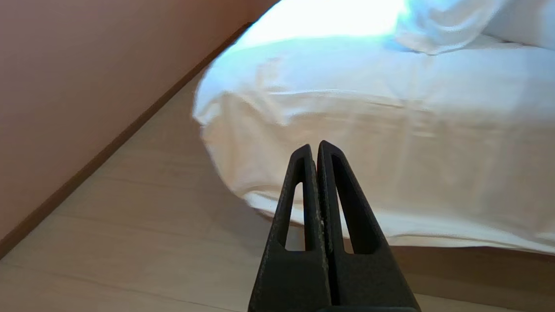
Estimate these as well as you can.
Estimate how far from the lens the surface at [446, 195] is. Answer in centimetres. Roughly 51.8 cm.
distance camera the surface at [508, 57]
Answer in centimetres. Roughly 48.4 cm.
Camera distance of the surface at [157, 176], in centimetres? Roughly 121.4 cm.
